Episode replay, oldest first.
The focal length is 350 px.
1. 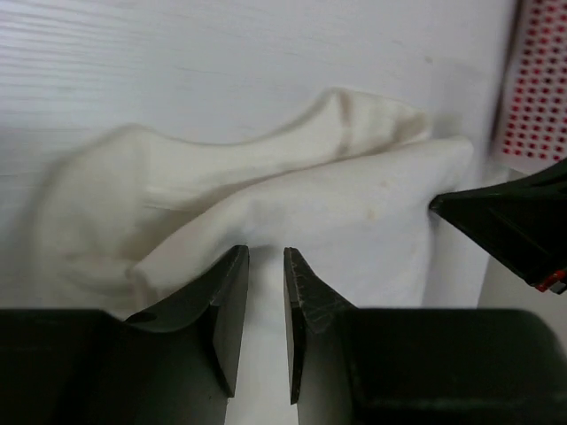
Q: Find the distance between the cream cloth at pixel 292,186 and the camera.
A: 18.3 centimeters
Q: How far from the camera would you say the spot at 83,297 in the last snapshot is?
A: 12.8 centimeters
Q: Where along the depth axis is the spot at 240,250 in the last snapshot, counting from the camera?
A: 13.9 centimeters
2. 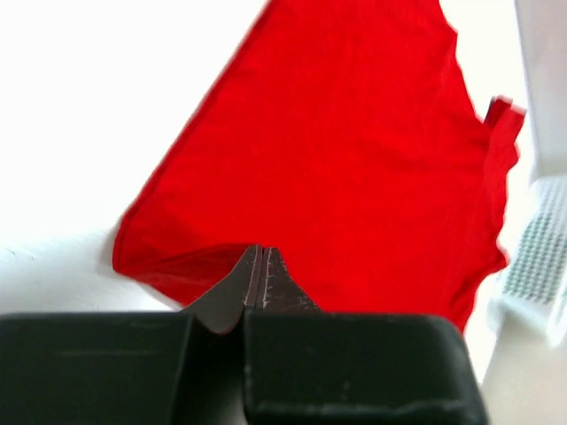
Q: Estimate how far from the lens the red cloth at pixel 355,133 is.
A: 30.1 centimeters
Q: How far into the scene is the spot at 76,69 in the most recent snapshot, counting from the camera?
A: 15.7 centimeters
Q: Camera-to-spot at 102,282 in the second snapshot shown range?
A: 18.5 centimeters
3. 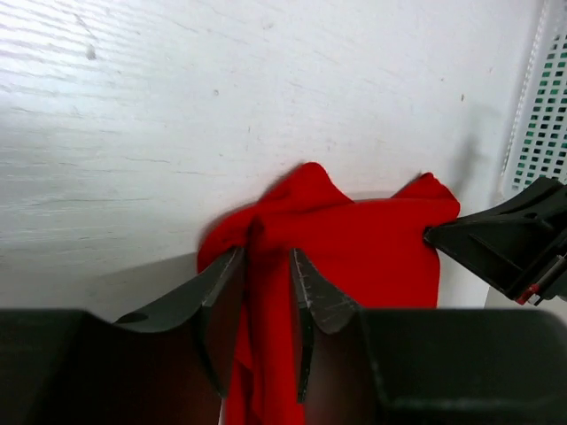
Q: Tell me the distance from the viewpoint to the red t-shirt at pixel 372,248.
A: 23.8 centimeters
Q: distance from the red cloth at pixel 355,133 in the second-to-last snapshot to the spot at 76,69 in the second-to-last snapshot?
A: 21.4 centimeters
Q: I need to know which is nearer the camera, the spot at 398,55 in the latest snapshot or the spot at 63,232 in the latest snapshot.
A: the spot at 63,232 in the latest snapshot
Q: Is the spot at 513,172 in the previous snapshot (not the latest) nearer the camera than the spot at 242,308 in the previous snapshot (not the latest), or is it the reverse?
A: the spot at 242,308 in the previous snapshot (not the latest)
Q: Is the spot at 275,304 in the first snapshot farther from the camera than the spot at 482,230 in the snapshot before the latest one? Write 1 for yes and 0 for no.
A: 0
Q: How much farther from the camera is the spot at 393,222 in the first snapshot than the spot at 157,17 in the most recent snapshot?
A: 15.1 centimeters
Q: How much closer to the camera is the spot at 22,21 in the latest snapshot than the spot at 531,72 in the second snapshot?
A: 49.4 centimeters
